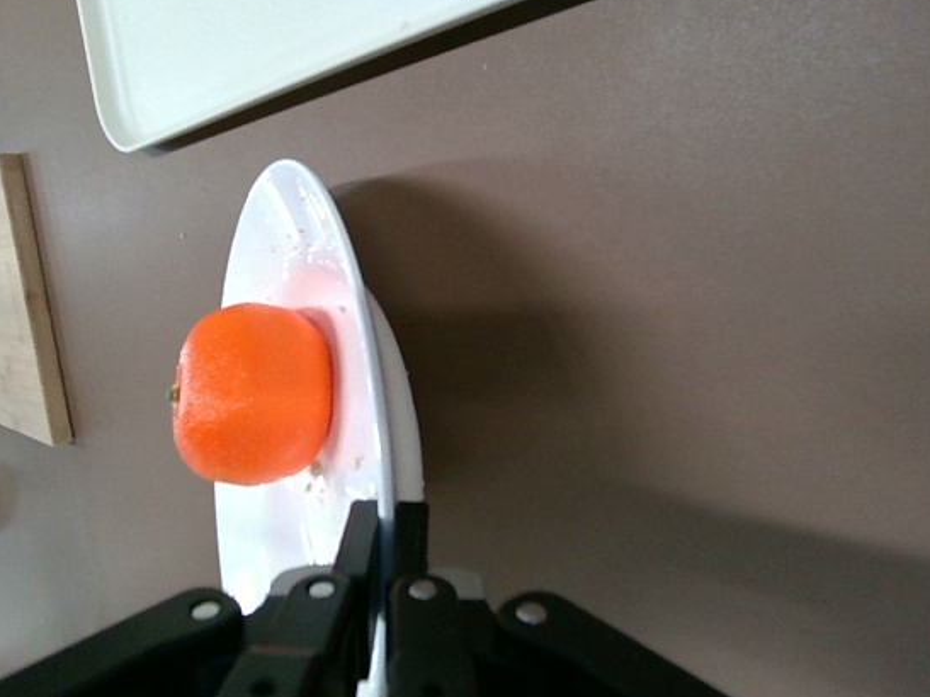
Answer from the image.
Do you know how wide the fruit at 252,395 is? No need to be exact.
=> 5 centimetres
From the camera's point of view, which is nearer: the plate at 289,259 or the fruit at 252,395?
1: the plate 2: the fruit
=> 2
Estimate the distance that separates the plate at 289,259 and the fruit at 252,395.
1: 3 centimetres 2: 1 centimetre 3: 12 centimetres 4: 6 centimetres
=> 4
